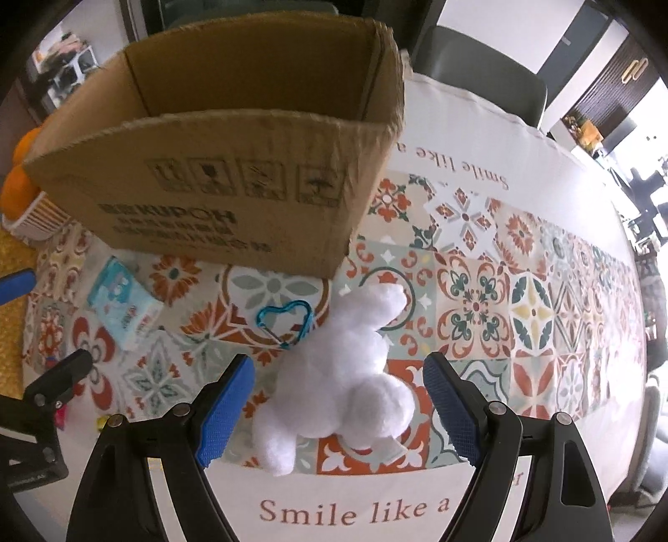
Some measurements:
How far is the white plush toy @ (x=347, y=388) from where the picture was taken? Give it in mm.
That's 134 mm.
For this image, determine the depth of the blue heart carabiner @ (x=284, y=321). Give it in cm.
Around 19.3 cm.
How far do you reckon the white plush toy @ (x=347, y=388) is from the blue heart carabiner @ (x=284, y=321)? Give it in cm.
Just about 8.0 cm.
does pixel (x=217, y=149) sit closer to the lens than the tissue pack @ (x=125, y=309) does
yep
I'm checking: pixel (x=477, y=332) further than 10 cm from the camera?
yep
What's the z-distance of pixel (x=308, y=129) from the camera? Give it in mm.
Close to 64 mm.
